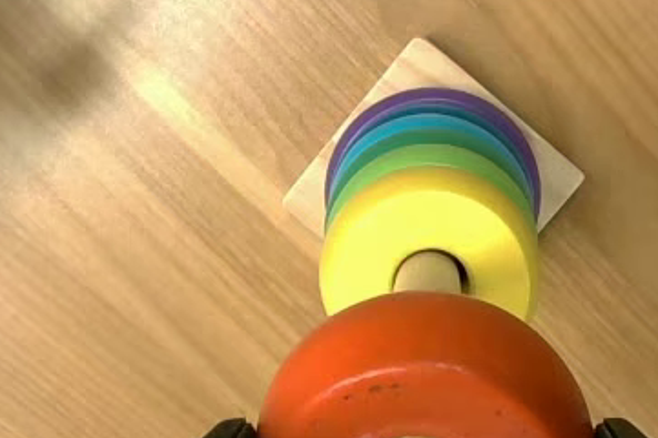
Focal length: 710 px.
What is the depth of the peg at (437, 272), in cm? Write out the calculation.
Real size ≈ 1.4 cm
Opposite edges: (396, 271), (462, 273)
Apparent size = √((462 − 396)² + (273 − 271)²) = 66 px
Depth = focal length × real size / apparent size = 710 × 1.4 / 66 = 15.1 cm
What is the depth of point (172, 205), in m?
0.291
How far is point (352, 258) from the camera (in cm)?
15.3
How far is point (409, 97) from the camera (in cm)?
24.5
